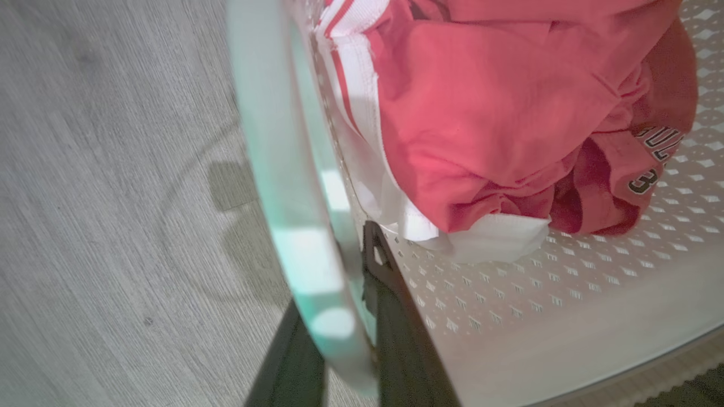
camera to the surface at (130, 202) distance pls
Answer:
26.0 centimeters
Does the camera see the surface at (599, 285) from a shorter distance than the surface at (154, 300)? Write 1 for yes and 0 for no.
Answer:
1
Which is farther away in this picture, the surface at (57, 141) or the surface at (584, 334)?
Answer:
The surface at (57, 141)
How far off is the surface at (336, 81) from whoever took this picture?
Answer:
11.4 centimeters
Work out how far the surface at (606, 47) is from the camera's viewpoint.
Answer:
12.5 centimeters
